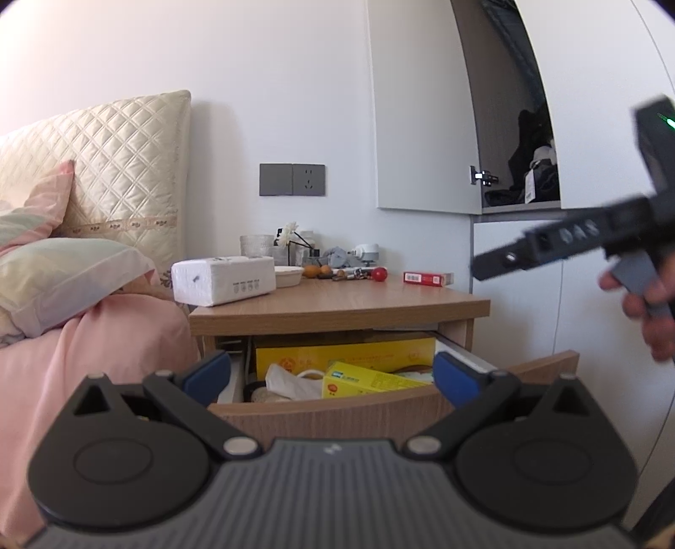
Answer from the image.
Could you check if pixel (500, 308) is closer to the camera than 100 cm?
Yes.

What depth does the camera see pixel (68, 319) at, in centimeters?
From the lens, pixel (68, 319) is about 29.2 cm away.

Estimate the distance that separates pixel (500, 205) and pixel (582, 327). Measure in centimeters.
The Euclidean distance from pixel (500, 205) to pixel (582, 327) measures 44.6 cm.

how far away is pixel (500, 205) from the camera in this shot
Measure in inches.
The distance from the camera to pixel (500, 205) is 32.2 in.

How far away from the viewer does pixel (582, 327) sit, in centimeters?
Along the camera's viewing axis, pixel (582, 327) is 51.6 cm out.

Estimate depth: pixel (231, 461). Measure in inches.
Pixel (231, 461) sits 2.1 in from the camera.

